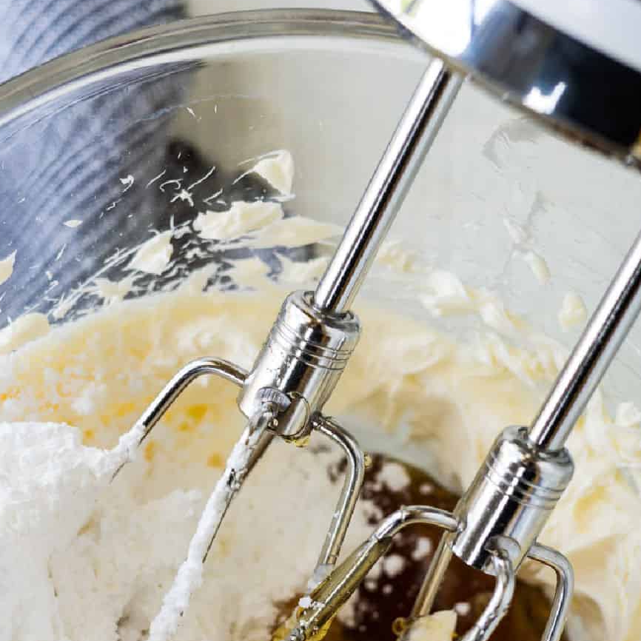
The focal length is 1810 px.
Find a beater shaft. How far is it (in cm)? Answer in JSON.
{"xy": [327, 309], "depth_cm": 33.2}
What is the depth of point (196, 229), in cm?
41.2
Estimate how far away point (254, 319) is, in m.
0.425
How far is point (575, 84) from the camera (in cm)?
27.6
